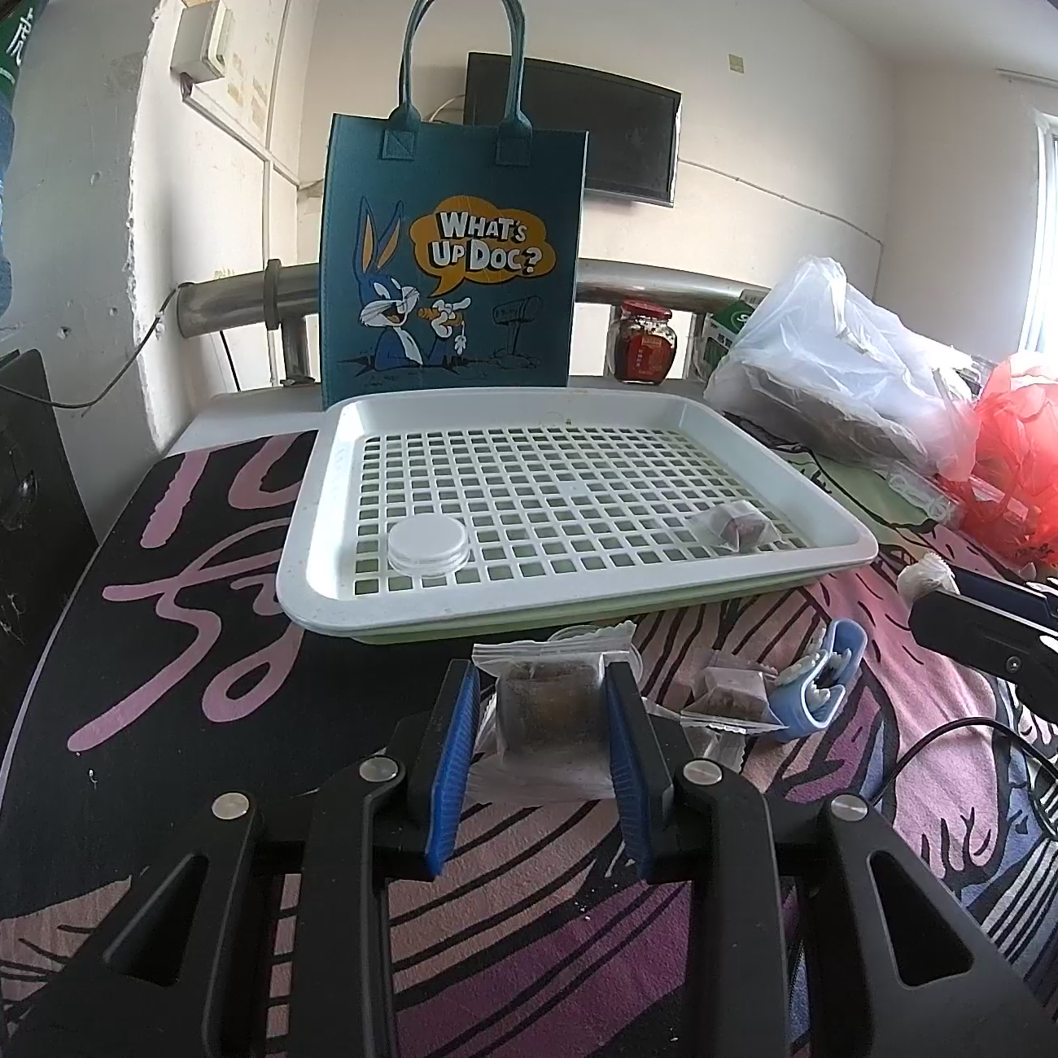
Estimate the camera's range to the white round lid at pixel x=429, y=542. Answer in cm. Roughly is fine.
about 23 centimeters
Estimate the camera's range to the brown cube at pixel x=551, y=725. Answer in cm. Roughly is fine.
about 11 centimeters
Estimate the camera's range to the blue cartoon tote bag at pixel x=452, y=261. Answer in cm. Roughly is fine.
about 42 centimeters
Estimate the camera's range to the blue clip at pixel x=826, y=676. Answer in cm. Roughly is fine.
about 19 centimeters
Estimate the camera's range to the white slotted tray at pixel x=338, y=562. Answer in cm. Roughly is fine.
about 23 centimeters
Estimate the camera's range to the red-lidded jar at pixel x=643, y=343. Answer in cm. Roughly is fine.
about 56 centimeters
